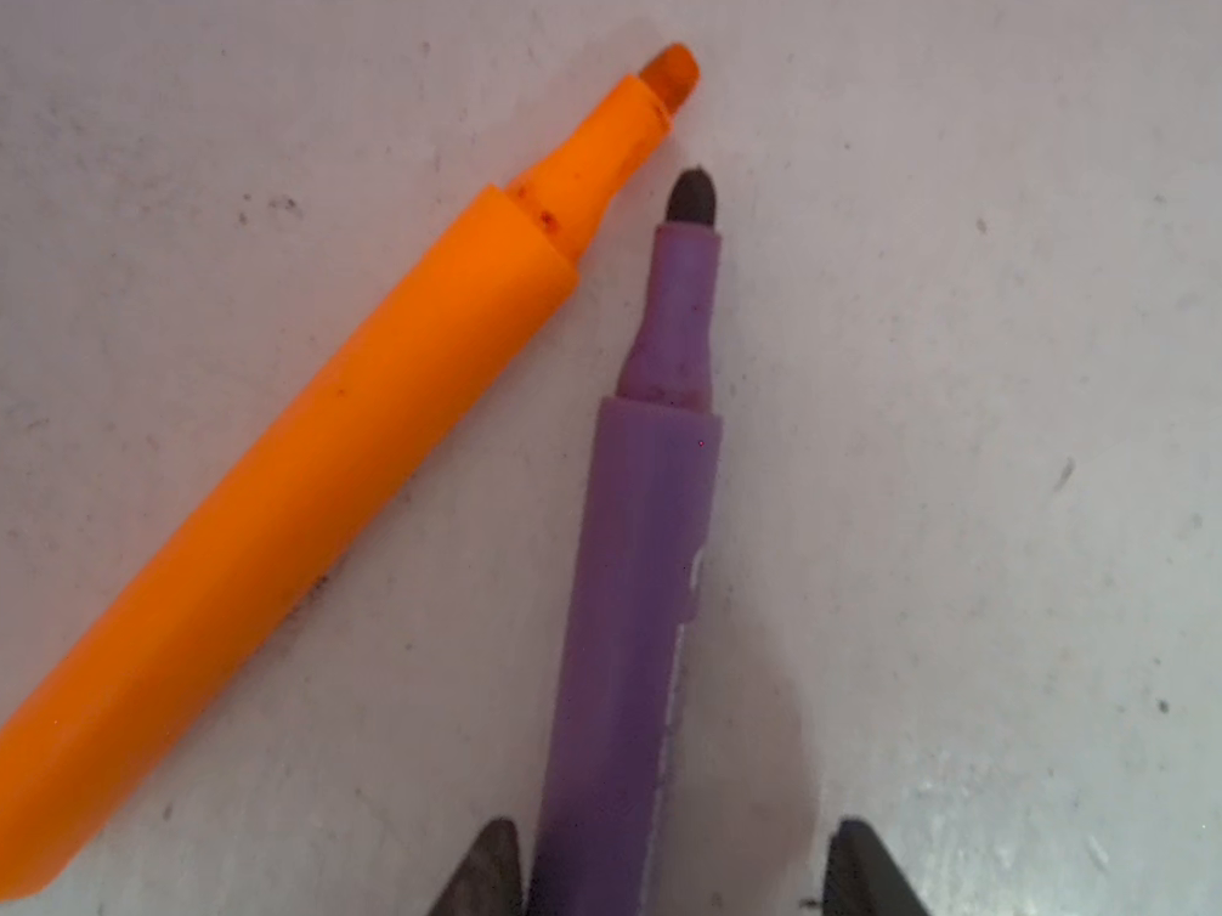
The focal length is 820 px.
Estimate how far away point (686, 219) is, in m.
0.095
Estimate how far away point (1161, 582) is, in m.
0.104
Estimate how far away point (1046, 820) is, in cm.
10.5
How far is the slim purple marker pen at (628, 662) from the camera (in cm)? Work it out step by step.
Real size ≈ 1.3 cm
Opposite edges: (562, 653), (676, 670)
Size in pixels = √((676 - 562)² + (670 - 653)²) = 115 px
Distance = focal length × real size / size in pixels = 820 × 1.3 / 115 = 9.3 cm
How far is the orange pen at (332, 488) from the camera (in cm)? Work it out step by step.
Real size ≈ 1.4 cm
Opposite edges: (267, 431), (368, 520)
Size in pixels = √((368 - 267)² + (520 - 431)²) = 135 px
Distance = focal length × real size / size in pixels = 820 × 1.4 / 135 = 8.5 cm
